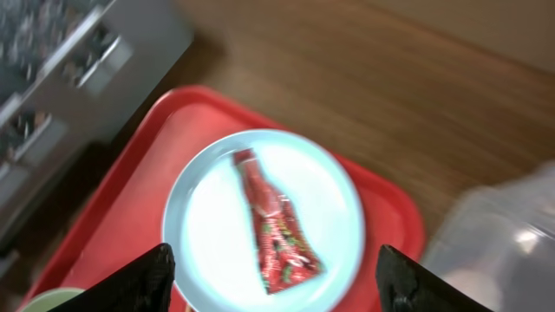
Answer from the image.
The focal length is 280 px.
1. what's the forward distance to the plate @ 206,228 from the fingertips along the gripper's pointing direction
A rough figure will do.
15 cm
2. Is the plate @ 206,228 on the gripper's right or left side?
Left
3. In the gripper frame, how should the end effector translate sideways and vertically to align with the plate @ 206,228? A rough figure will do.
Left: 7 cm and down: 11 cm
